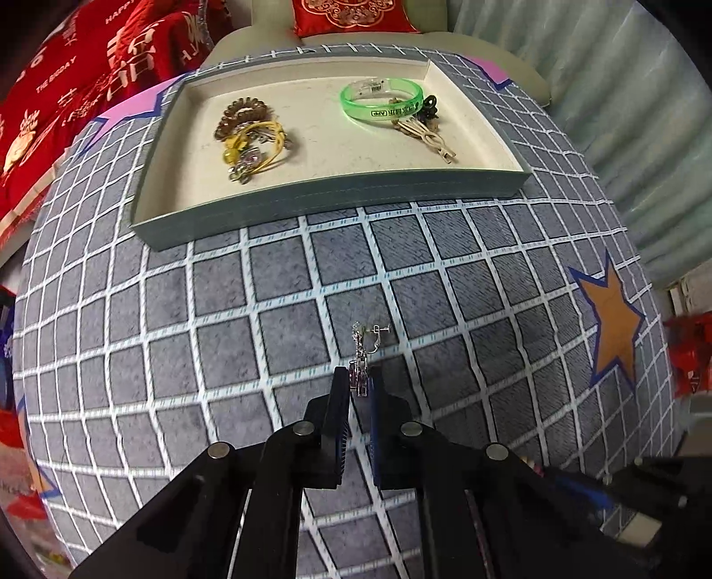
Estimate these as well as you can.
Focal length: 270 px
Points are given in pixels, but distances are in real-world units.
Q1. Compute the norm of the vector from the spot at [209, 366] to the spot at [208, 196]. Round it.
A1. The distance is about 12 cm.

Q2. Depth estimate for the spot at [246, 471], please. Round it.
A2. About 6 cm.

Q3. Checking: how far is the spot at [569, 461] from my camera right now? Round it.
A3. Depth: 14 cm.

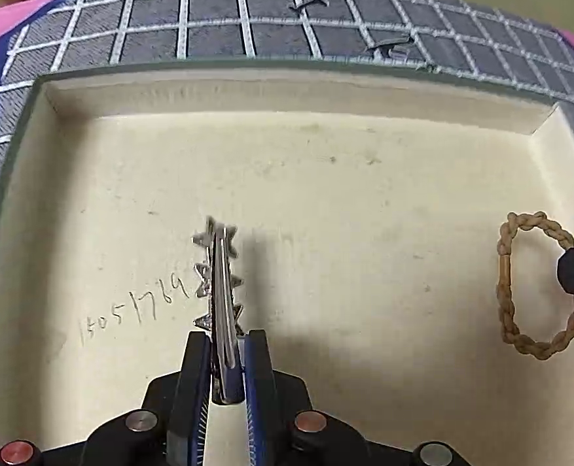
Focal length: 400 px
Q4. Compute the norm of the vector from the spot at [450, 33] to the spot at [315, 349]. Round it.
A4. The distance is about 25 cm.

Q5. Depth estimate for the spot at [150, 293], please. Round it.
A5. About 15 cm.

Q6. Checking: how far is the spot at [16, 278] from my camera right now? Round it.
A6. Depth: 13 cm.

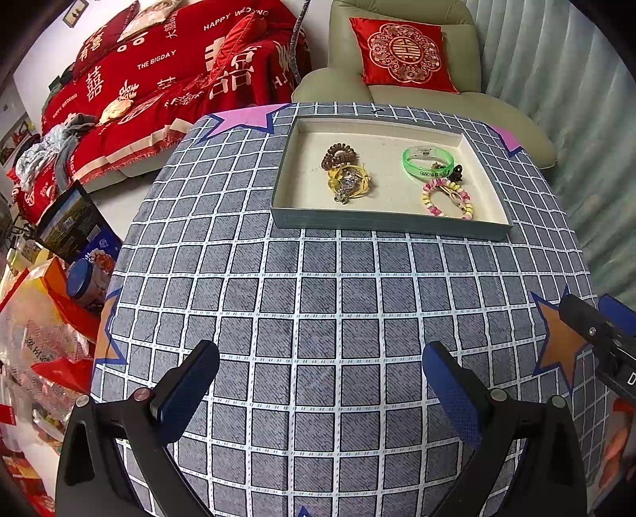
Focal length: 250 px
Q7. Compute the norm of the vector from the spot at [483, 248] to the spot at [195, 396]. Round it.
A7. The distance is about 32 cm.

Q8. Depth estimate for the spot at [166, 158], please. Round it.
A8. About 92 cm.

Q9. Checking: how far is the spot at [483, 248] from my camera right now? Round it.
A9. Depth: 26 cm.

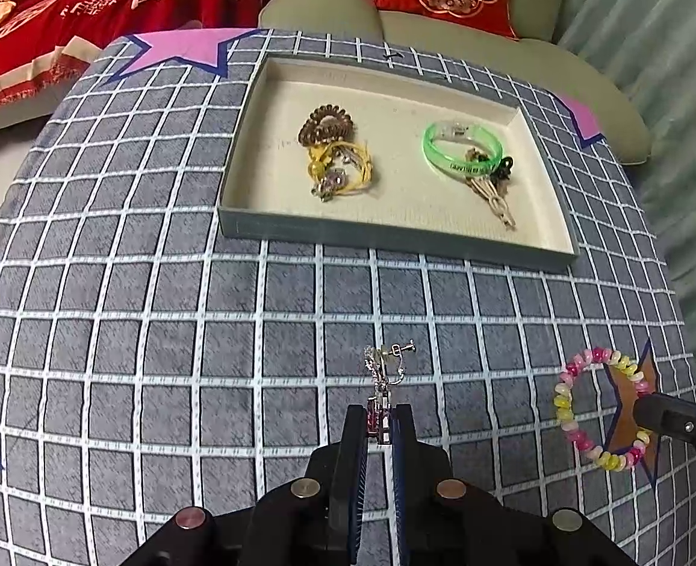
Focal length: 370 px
Q10. Compute the norm of the vector from the spot at [556, 58] to the spot at [119, 57]. Round it.
A10. The distance is about 107 cm.

Q11. Depth estimate for the spot at [556, 58], please. Round it.
A11. About 82 cm.

Q12. Checking: how far is the spot at [119, 57] from my camera right now? Round it.
A12. Depth: 35 cm.

